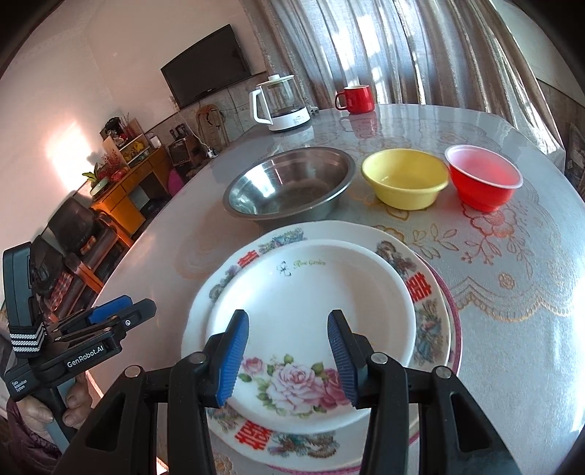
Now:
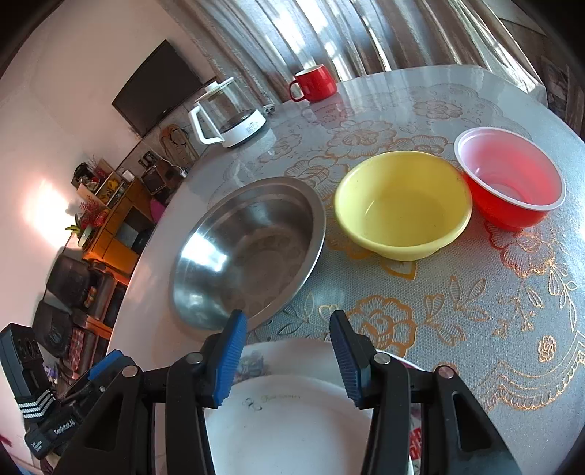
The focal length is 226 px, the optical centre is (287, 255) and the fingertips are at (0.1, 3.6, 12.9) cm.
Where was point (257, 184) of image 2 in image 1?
[313, 148]
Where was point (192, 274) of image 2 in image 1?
[248, 189]
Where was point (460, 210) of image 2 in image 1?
[441, 182]
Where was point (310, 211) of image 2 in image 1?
[347, 166]
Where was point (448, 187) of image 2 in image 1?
[437, 173]
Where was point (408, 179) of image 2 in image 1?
[412, 168]
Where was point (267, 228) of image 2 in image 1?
[309, 179]
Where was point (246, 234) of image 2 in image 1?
[293, 179]
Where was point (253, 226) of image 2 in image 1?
[301, 176]
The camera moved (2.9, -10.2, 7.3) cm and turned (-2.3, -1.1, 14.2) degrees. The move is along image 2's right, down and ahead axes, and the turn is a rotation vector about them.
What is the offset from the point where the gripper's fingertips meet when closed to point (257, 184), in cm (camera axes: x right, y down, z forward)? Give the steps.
Match in image 1: (313, 148)
Lens distortion: too large to triangulate
Depth by eye ≈ 23.2 cm
Right of the camera ≈ -3.2 cm
Down from the camera ≈ -7.6 cm
Offset = (right, down, depth) − fingertips = (-3.2, -7.6, 23.2) − (0.1, 3.6, 12.9) = (-3.3, -11.2, 10.3) cm
Would the fingertips close on that exact spot? no
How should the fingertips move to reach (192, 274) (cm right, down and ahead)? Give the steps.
Match in image 1: (248, 189)
Lens distortion: small
With the camera's turn undone = (248, 189) rotated by (2.3, 1.1, -14.2) degrees = (236, 191)
Disparity in y = 191 − 274 = -83 px
Pixels from centre = 191 − 255 = -64 px
Depth = (focal length × move down − pixels from centre × move ahead) / disparity = (226 × (-10.2) − (-64) × 7.3) / (-83) = (-2305.2 − (-467.2)) / (-83) = -1838 / (-83) = 22.1 cm
Right of the camera ≈ -10.0 cm
Down from the camera ≈ 2.1 cm
Offset = (right, down, depth) − fingertips = (-10.0, 2.1, 22.1) − (0.1, 3.6, 12.9) = (-10.1, -1.5, 9.2) cm
Would the fingertips close on that exact spot? no
